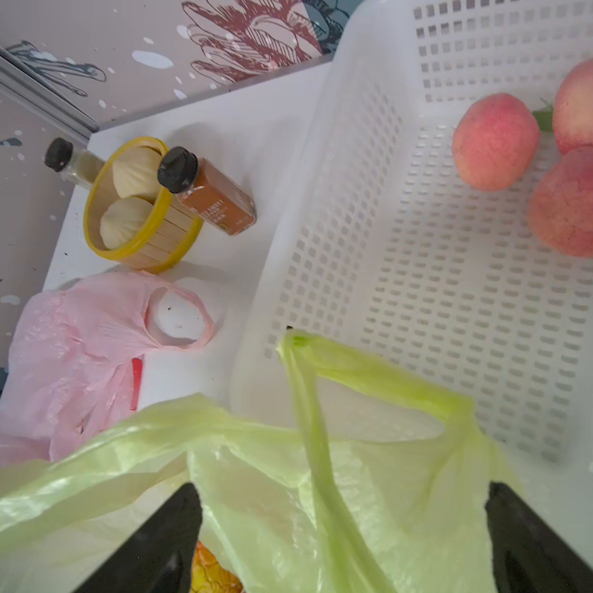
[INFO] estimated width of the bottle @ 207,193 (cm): 5
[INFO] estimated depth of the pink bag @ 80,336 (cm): 51
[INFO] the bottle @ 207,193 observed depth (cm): 36
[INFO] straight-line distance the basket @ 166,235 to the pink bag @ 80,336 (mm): 217
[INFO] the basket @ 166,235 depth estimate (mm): 437
